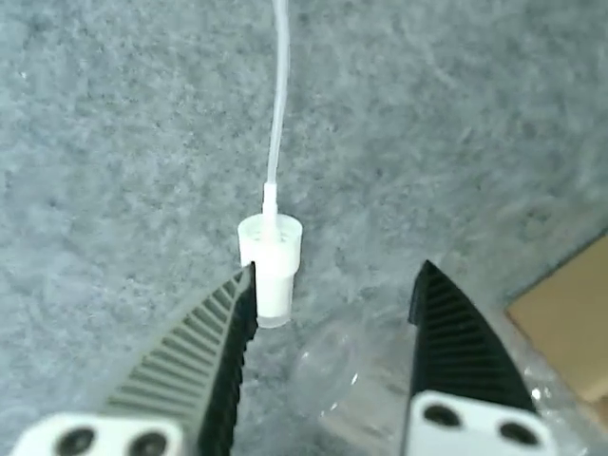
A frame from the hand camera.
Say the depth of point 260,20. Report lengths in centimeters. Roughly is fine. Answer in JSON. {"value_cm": 13}
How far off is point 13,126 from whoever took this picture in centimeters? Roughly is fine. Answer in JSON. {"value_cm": 15}
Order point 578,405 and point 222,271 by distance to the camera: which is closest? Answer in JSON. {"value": "point 222,271"}
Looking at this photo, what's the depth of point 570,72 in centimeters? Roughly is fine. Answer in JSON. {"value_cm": 13}
